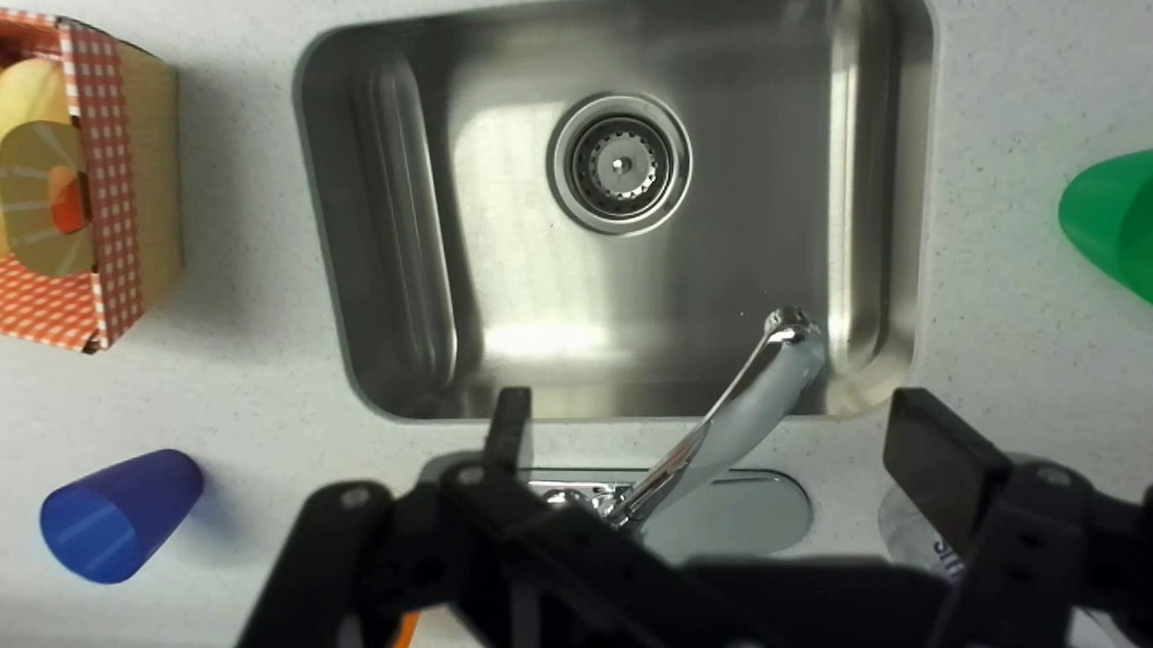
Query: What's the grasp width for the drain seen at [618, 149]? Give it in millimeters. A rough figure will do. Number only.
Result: 118
